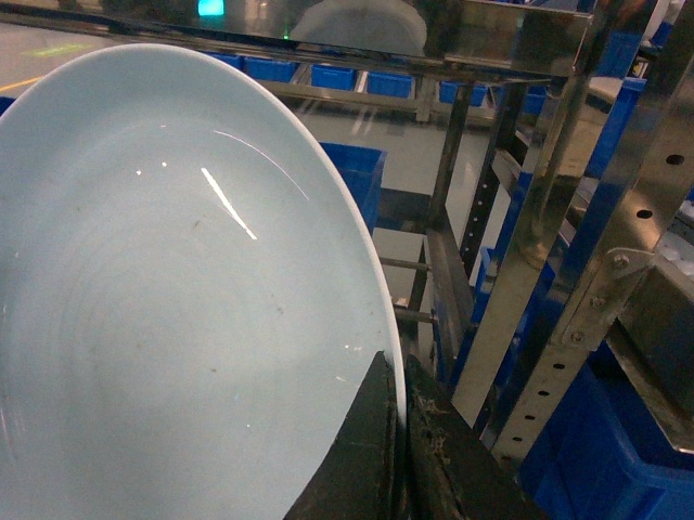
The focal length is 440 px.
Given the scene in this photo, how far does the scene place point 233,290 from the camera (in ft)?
0.393

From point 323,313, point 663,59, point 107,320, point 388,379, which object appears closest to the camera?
point 388,379

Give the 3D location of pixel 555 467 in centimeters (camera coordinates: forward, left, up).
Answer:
(64.9, -30.6, -30.0)

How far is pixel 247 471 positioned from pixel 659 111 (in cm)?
37.6

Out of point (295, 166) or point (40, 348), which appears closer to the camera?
point (295, 166)

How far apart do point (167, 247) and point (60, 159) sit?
0.047m

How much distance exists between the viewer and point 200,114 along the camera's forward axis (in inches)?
4.62

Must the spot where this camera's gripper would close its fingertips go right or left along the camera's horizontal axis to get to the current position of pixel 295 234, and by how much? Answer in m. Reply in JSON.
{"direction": "left", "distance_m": 0.024}

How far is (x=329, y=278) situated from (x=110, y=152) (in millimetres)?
85

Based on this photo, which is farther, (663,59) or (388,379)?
(663,59)

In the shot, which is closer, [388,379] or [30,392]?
[388,379]

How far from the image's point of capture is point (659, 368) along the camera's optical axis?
0.399 meters

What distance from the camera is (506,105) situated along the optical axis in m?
0.969

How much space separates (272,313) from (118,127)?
0.075 metres

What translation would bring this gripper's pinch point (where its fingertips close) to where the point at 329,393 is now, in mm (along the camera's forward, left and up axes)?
(6, 15, -8)

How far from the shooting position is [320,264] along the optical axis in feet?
0.353

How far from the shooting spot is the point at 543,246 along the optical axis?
37.0 centimetres

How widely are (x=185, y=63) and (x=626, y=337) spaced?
19.81 inches

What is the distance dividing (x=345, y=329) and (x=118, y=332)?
0.264 feet

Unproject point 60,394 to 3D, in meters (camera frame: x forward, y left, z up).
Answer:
(0.141, 0.096, -0.041)

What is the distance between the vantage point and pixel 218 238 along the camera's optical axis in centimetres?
12.2

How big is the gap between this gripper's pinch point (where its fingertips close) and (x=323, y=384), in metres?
0.019

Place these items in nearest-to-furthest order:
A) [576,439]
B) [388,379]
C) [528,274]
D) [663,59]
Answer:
[388,379], [663,59], [528,274], [576,439]

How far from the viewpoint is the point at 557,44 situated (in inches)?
11.24

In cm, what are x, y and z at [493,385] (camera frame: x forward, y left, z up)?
(58.9, -19.2, -15.8)

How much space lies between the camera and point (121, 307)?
0.442 feet

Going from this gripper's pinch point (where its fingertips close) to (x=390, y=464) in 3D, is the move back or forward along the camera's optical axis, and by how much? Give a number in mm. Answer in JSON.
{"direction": "back", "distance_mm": 28}
